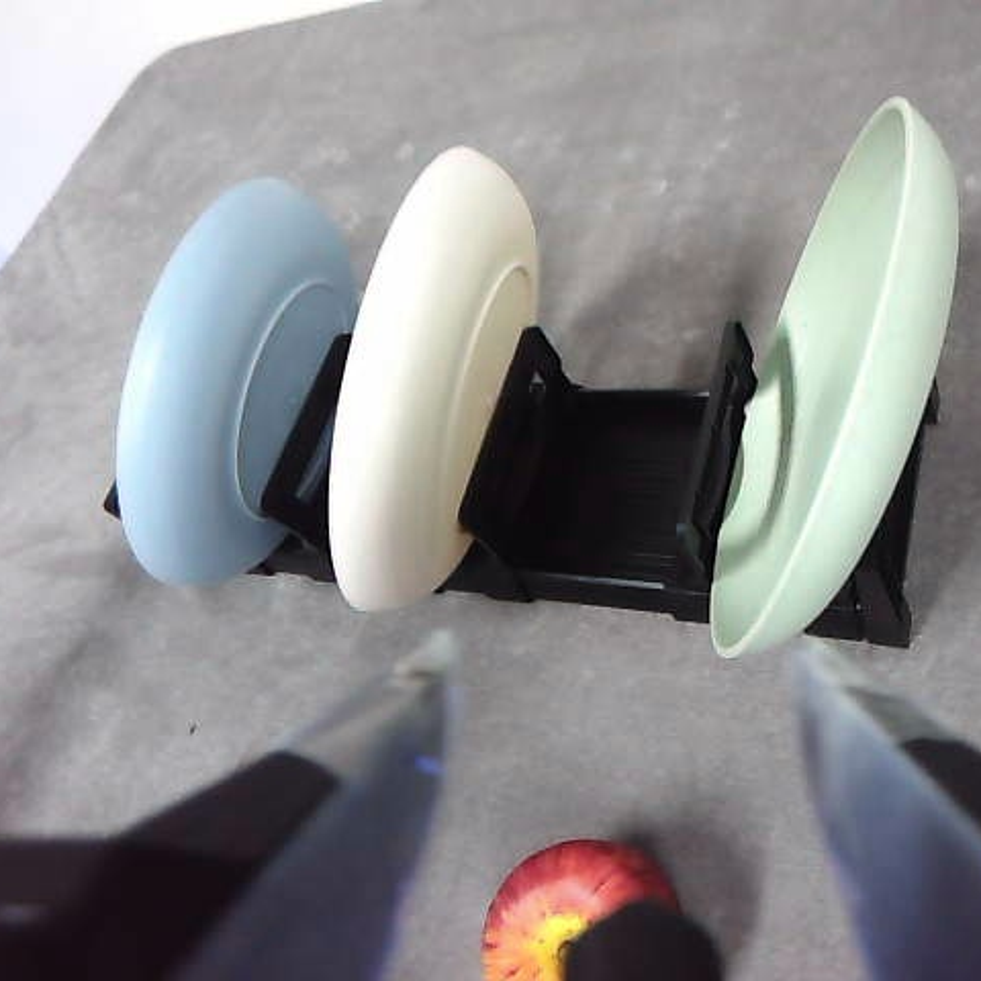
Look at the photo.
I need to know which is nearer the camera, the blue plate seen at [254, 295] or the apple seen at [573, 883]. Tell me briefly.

The apple is nearer.

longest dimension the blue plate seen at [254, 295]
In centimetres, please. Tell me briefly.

17.8cm end to end.

